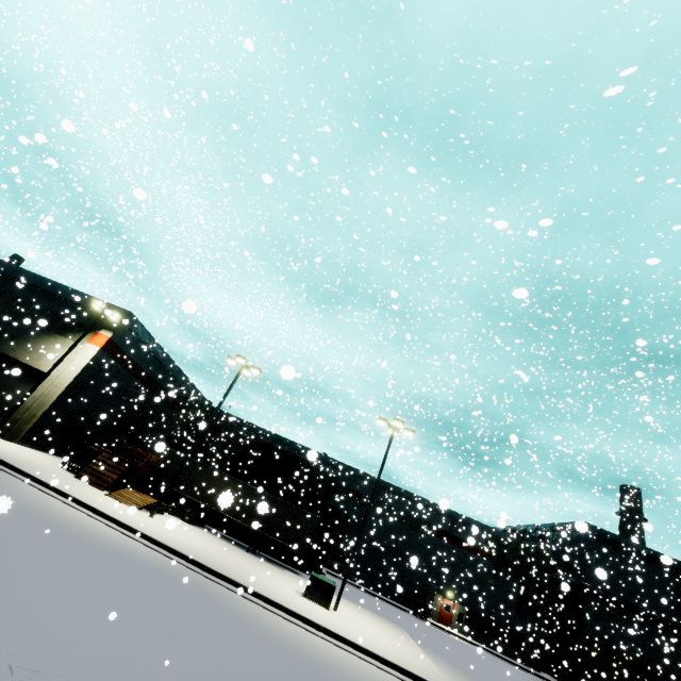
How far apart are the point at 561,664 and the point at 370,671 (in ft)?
140

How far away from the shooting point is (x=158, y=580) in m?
10.3

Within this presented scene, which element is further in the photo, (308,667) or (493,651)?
(493,651)

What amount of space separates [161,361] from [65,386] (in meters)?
8.97

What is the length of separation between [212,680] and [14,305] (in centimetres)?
3219

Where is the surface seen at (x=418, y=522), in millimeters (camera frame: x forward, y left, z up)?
(39938, -9173, -21404)

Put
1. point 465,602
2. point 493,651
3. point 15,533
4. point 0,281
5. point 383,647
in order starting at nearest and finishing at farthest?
point 15,533 < point 383,647 < point 0,281 < point 493,651 < point 465,602

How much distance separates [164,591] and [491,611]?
39.9 m

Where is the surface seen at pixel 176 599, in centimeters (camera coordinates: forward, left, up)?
(945, 456, -719)

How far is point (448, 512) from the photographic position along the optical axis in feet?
132

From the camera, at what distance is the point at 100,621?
6.56m

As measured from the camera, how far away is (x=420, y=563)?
37844mm

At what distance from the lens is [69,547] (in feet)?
31.4

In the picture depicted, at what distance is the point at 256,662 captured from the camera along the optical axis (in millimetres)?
7992

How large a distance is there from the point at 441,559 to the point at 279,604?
104 feet

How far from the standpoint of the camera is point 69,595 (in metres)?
7.02

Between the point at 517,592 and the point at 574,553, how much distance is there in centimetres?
1023

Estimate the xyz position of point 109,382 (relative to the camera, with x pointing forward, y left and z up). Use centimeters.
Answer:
(2716, 1846, -335)

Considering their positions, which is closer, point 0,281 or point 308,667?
point 308,667

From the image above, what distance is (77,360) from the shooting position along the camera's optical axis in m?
24.3

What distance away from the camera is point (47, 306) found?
1050 inches

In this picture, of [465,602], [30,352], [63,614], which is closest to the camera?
[63,614]

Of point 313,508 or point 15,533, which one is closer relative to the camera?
point 15,533
